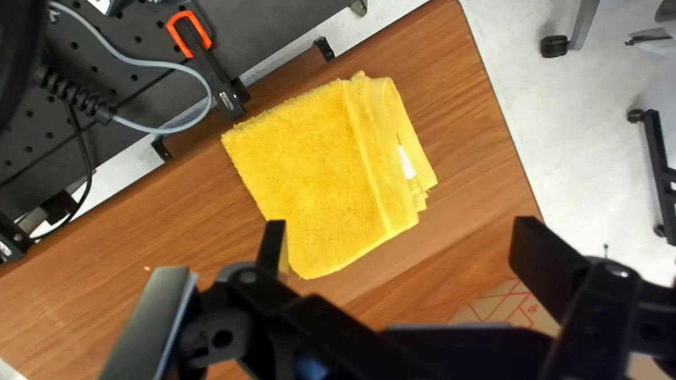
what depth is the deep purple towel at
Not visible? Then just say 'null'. null
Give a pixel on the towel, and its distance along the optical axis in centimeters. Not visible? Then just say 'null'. x=329, y=174, 41.4 cm
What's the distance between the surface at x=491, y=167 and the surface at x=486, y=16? They're about 86.3 cm apart.
